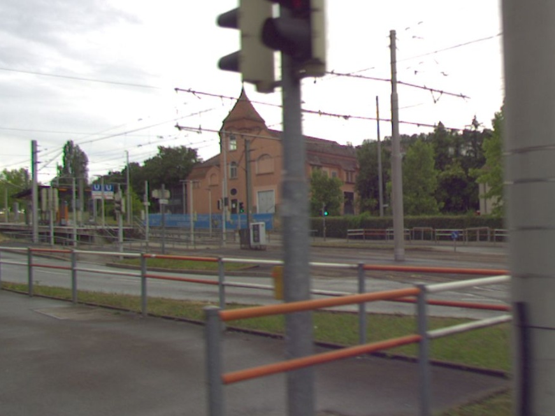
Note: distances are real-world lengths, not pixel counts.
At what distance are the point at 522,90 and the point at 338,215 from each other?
63.2m

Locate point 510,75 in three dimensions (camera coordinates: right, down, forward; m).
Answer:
(1.25, -0.69, 3.27)

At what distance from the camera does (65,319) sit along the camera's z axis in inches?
418

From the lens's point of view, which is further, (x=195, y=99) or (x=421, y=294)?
(x=195, y=99)

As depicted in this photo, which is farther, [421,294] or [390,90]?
[390,90]

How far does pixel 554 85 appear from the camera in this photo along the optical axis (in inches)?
121

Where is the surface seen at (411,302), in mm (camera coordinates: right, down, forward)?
(2642, 1799, 12193)

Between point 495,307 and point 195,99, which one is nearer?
point 495,307

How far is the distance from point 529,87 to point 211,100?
87.9 feet

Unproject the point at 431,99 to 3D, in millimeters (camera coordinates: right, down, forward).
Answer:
(6688, -4564, 26846)

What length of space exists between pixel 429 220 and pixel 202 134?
24.1 m

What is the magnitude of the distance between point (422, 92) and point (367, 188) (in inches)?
1746

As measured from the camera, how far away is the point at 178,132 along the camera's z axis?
28.1m

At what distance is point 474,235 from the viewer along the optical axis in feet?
142

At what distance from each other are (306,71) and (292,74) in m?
0.11

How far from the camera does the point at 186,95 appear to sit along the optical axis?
2838cm

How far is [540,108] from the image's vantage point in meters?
3.10

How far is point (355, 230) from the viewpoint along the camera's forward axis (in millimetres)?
54592

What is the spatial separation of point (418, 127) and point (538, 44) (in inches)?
934

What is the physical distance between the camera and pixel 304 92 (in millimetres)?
3773

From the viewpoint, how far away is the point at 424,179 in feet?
177

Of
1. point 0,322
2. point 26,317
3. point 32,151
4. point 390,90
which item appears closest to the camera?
point 0,322

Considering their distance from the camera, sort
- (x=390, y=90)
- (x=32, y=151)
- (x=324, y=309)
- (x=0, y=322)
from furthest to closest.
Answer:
(x=32, y=151), (x=390, y=90), (x=324, y=309), (x=0, y=322)
